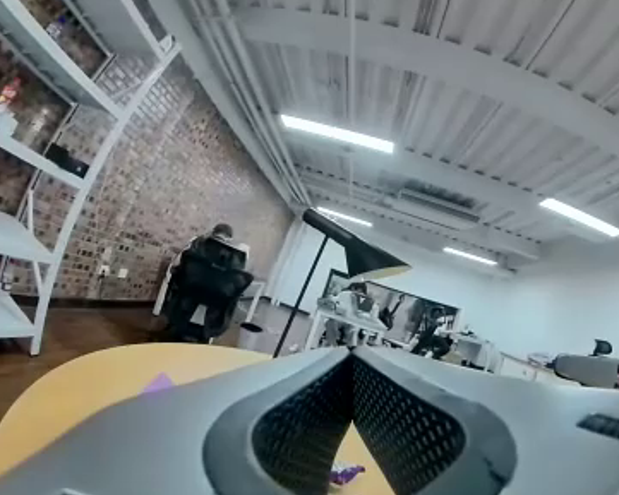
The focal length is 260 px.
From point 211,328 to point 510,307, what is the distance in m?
6.235

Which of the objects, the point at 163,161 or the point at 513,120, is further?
the point at 163,161

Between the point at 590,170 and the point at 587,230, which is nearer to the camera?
the point at 590,170

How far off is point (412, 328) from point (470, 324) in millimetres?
1406

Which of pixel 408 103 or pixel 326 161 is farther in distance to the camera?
pixel 326 161

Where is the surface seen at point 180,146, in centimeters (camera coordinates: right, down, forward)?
(-143.0, -105.6, 266.3)

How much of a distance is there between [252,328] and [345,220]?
340.0 centimetres

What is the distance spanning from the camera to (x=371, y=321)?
127.99 inches

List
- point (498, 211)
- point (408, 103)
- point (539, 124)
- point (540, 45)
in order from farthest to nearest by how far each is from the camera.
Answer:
1. point (498, 211)
2. point (408, 103)
3. point (539, 124)
4. point (540, 45)

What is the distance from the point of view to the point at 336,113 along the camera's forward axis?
3129 millimetres

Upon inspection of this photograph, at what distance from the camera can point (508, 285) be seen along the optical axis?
5.071m

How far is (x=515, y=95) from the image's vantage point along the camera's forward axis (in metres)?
1.396

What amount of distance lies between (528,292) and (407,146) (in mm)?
4346

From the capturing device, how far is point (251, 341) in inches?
116.12

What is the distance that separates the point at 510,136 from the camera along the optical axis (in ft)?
6.930

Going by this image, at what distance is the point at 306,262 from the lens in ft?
19.568

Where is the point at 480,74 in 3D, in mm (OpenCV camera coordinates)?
(1265, -1310, 1451)

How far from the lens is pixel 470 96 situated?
190.1 centimetres

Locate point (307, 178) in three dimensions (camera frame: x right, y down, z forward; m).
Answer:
(-0.057, -1.416, 5.337)

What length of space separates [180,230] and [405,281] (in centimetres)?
460.4

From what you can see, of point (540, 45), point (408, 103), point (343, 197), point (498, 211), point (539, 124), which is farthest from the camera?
point (343, 197)

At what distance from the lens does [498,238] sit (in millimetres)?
4547

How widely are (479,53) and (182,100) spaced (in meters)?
2.806
